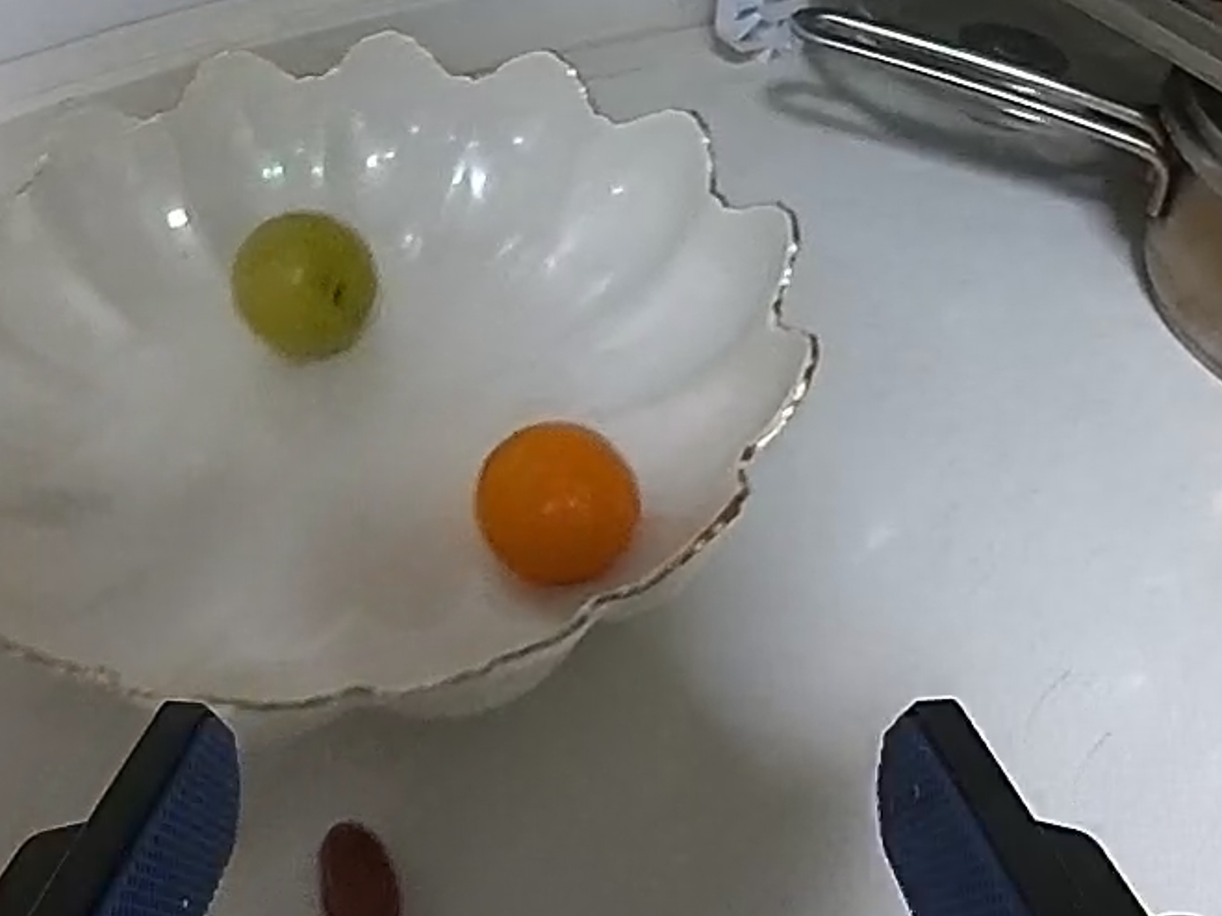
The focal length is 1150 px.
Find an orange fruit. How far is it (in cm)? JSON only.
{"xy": [557, 499], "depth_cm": 29.8}
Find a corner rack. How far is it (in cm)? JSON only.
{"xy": [1211, 4], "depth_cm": 35.8}
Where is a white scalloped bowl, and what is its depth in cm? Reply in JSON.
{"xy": [25, 356], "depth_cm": 35.4}
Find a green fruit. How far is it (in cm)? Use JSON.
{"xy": [306, 286], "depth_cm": 36.8}
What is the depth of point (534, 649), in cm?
23.1
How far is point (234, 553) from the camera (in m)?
0.326
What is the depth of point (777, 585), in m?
0.332
